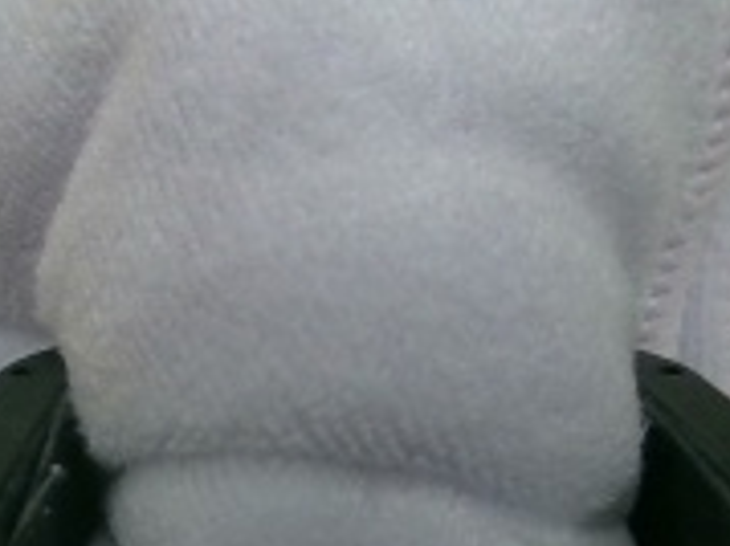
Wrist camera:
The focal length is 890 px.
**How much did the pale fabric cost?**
I can't tell the price of the fabric from the photo.

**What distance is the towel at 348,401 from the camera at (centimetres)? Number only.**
7.0

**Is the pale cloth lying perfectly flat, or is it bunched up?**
It is bunched up, with visible folds.

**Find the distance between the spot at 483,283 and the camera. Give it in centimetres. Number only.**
7.2

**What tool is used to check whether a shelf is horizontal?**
A spirit level

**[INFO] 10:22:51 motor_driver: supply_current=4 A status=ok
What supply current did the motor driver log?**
4 A

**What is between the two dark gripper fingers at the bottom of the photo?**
A part of the soft, pale grey or white cloth is between them.

